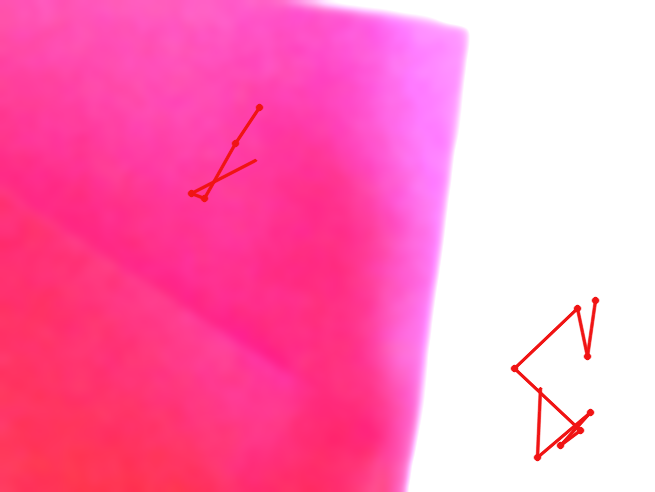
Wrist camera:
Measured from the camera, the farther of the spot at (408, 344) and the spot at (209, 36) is the spot at (408, 344).
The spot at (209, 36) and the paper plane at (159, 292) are 28 millimeters apart.
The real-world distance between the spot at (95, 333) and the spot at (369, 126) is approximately 40 millimeters.
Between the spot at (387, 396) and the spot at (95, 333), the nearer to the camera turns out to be the spot at (95, 333).
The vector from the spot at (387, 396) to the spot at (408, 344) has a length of 8 millimeters.
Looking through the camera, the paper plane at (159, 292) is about 72 millimeters away.
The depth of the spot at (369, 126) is 80 millimeters.
